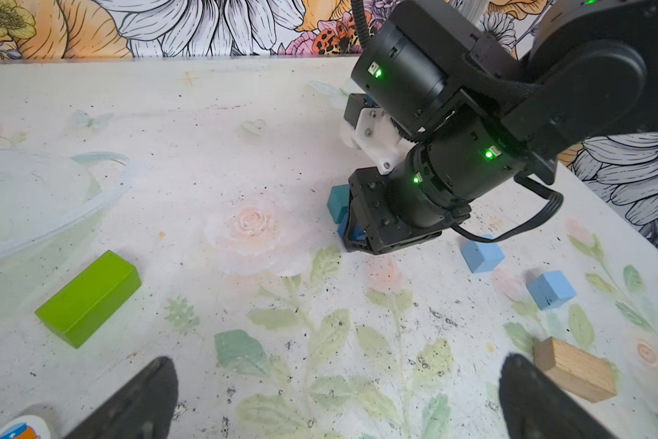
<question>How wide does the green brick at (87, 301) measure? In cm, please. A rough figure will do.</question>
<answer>about 4 cm</answer>
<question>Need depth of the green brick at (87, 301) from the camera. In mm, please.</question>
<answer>about 250 mm</answer>
